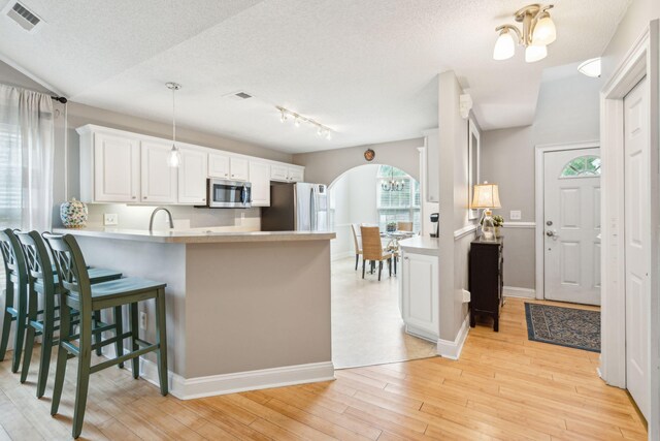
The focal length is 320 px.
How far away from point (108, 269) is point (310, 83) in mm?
2283

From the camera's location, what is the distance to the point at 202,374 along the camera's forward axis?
2031mm

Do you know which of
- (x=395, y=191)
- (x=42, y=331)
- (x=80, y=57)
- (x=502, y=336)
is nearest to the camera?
(x=42, y=331)

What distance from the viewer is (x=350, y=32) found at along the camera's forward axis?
6.73 ft

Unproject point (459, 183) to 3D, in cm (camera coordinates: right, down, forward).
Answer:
(116, -33, 289)

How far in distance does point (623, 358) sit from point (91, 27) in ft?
13.4

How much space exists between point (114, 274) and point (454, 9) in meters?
2.79

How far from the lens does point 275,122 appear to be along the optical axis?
13.3 feet

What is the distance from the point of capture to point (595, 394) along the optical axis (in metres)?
2.06

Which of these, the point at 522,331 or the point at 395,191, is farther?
the point at 395,191

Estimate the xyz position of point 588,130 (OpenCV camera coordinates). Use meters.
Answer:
(3.22, -1.12, 4.03)

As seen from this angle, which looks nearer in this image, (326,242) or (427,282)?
(326,242)

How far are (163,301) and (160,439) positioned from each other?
0.74 m

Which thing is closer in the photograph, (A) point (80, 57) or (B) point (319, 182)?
(A) point (80, 57)

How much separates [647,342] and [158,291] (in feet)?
9.01

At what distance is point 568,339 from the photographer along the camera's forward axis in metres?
2.98

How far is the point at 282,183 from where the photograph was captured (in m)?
5.75

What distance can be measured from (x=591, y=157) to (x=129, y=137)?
540 centimetres

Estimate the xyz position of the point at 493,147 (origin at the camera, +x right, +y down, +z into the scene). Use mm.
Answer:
(2319, -1039, 4590)

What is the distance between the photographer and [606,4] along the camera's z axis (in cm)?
182

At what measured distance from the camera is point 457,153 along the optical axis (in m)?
2.75

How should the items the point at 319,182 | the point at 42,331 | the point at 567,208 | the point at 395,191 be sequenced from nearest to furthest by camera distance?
the point at 42,331 → the point at 567,208 → the point at 319,182 → the point at 395,191

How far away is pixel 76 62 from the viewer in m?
2.56
